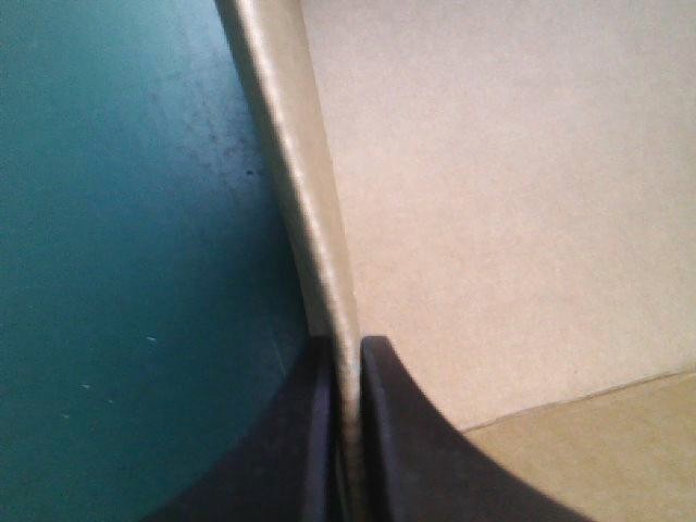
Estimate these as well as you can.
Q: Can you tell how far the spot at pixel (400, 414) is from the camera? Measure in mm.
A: Around 83 mm.
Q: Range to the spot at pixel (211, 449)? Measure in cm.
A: The spot at pixel (211, 449) sits about 22.0 cm away.
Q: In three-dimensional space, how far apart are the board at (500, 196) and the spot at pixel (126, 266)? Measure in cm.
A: Just about 14.8 cm.
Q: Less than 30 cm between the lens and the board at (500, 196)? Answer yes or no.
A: yes
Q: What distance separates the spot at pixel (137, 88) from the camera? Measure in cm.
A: I'd estimate 20.7 cm.
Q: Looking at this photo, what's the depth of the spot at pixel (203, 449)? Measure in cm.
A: It's roughly 21.9 cm from the lens.
